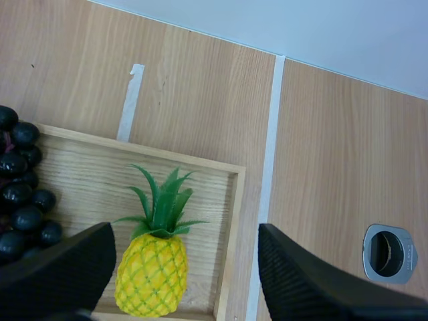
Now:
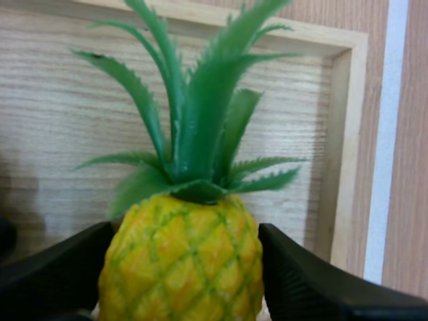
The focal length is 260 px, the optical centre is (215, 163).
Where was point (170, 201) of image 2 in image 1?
[150, 236]
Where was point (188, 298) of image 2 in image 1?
[152, 272]
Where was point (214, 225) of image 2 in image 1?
[165, 246]
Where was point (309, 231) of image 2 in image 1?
[217, 259]
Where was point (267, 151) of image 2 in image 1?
[198, 217]
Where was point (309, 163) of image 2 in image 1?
[219, 224]
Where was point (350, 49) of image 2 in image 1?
[237, 173]
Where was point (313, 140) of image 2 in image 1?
[222, 213]
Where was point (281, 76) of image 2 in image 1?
[208, 181]
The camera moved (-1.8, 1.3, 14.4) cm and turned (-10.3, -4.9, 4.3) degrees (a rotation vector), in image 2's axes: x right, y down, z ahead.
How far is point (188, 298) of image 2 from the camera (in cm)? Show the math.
Match in image 1: (152, 272)
Lens distortion: small
Corrected for the turn = (152, 272) rotated by (10.3, 4.9, -4.3) degrees = (184, 222)
Parallax in y = 222 − 298 = -76 px
Pixels from centre = 222 − 163 = 59 px
Depth = (focal length × move down − pixels from centre × move ahead) / parallax = (260 × 1.3 − 59 × 14.4) / (-76) = (338 − 849.6) / (-76) = -511.6 / (-76) = 6.7 cm
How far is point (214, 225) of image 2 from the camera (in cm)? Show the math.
Match in image 1: (165, 246)
Lens distortion: small
Corrected for the turn = (165, 246) rotated by (10.3, 4.9, -4.3) degrees = (194, 199)
Parallax in y = 199 − 225 = -26 px
Pixels from centre = 199 − 163 = 36 px
Depth = (focal length × move down − pixels from centre × move ahead) / parallax = (260 × 1.3 − 36 × 14.4) / (-26) = (338 − 518.4) / (-26) = -180.4 / (-26) = 6.9 cm
